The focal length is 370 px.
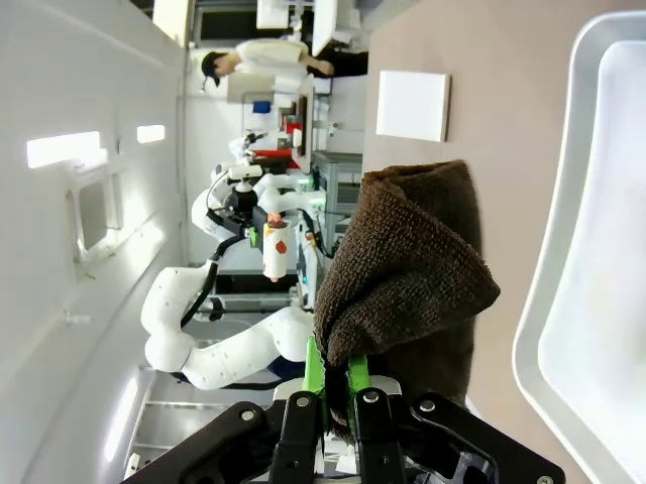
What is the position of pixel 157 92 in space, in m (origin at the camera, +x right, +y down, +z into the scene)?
(-1.935, -1.842, 3.756)

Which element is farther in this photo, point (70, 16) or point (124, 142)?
point (124, 142)

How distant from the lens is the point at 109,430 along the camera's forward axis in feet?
8.042

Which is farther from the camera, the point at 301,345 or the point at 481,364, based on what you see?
the point at 301,345

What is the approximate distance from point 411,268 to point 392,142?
2.353ft

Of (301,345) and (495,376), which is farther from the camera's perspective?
(301,345)

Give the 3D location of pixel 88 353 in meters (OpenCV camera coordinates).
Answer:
(-1.773, 0.786, 2.318)

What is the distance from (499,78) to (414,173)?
1.207 ft

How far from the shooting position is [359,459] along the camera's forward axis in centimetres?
7.3

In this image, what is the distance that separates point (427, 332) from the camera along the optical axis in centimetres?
12.4

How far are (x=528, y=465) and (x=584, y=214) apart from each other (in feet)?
0.953

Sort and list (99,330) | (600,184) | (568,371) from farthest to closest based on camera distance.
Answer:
(99,330)
(568,371)
(600,184)

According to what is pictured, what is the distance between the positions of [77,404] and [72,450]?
1.124 feet

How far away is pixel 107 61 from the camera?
2452mm

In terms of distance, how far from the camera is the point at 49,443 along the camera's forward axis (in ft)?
5.250

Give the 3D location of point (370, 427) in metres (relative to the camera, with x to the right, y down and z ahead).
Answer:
(0.012, 0.045, 0.086)

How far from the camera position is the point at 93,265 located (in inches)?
98.98

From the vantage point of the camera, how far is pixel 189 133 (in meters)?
5.045

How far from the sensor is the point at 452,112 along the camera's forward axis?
0.512m

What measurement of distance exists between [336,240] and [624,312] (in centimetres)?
220.6

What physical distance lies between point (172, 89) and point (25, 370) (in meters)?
3.940

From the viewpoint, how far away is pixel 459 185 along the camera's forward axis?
12.8cm

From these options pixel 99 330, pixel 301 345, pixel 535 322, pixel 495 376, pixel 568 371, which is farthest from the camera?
pixel 99 330
